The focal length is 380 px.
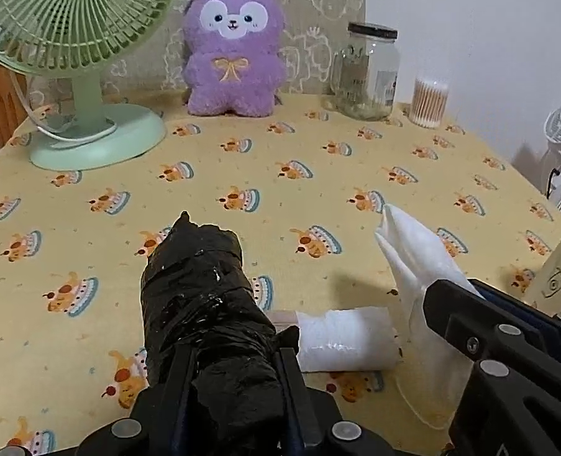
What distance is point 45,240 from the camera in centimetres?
26.5

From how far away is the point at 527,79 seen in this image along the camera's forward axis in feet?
2.154

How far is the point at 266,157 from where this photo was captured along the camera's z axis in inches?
15.95

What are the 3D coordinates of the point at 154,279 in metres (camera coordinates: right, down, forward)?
(-0.047, 0.019, 0.137)

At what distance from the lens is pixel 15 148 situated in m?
0.406

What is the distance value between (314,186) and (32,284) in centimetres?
25.9

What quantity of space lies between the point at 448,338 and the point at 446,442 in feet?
0.295

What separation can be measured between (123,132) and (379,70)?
35.2 centimetres

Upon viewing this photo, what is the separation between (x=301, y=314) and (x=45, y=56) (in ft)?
0.964

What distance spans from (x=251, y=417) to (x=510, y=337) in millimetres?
75

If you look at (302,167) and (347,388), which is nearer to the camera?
(347,388)

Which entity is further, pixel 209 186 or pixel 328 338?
pixel 209 186

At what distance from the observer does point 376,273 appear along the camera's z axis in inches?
10.59

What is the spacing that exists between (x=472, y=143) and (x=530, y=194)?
142 millimetres

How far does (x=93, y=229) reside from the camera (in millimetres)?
282

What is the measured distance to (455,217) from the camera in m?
0.343

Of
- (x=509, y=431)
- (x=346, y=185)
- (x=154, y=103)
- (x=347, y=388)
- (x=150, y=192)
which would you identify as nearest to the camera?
(x=509, y=431)

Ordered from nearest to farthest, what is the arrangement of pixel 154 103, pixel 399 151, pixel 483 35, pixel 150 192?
pixel 150 192, pixel 399 151, pixel 154 103, pixel 483 35

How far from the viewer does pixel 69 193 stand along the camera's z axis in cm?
32.4

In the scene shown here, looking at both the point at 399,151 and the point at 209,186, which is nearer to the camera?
the point at 209,186

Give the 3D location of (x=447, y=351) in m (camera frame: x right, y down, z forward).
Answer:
(0.066, 0.046, 0.133)

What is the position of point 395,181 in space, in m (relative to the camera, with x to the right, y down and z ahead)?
(0.122, -0.050, 0.390)

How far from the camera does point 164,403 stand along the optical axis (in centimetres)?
8.1
